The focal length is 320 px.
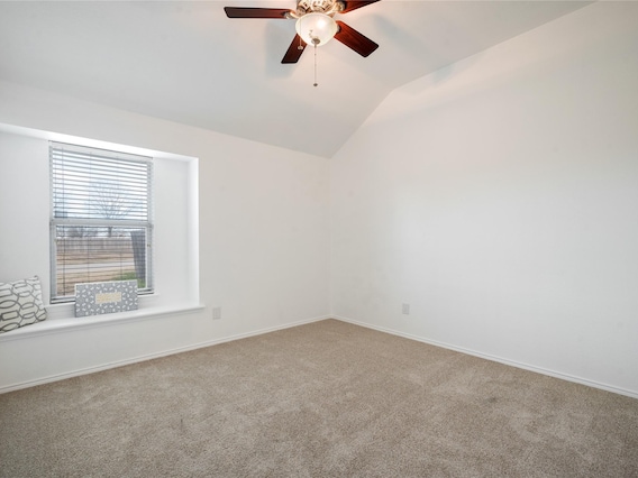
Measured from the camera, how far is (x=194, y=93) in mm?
2966

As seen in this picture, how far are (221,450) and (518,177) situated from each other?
3.20m

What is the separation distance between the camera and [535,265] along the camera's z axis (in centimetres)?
293

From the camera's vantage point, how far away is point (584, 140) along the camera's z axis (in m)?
2.69

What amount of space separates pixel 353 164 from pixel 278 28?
2.13 metres

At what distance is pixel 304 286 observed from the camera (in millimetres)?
4456

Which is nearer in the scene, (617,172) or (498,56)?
(617,172)

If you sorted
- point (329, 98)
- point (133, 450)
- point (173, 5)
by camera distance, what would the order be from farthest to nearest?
point (329, 98) → point (173, 5) → point (133, 450)

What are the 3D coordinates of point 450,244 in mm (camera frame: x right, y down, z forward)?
(1403, 55, 3478)

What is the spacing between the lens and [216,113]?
3.29 m

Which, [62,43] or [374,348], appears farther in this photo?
[374,348]

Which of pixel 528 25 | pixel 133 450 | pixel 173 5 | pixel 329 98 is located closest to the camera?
pixel 133 450

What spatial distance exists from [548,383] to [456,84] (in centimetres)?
292

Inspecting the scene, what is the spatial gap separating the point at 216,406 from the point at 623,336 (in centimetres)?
308

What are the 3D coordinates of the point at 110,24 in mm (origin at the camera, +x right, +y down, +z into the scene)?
(-1491, -1536, 2204)

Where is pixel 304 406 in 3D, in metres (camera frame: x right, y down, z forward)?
(-0.10, 1.17, 2.22)

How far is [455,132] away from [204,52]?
101 inches

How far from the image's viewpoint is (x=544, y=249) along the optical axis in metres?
2.87

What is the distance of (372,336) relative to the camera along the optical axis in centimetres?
386

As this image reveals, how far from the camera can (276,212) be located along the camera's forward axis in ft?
13.6

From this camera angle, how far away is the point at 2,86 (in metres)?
2.34

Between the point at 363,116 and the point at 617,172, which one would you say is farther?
the point at 363,116

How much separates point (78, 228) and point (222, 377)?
202 cm
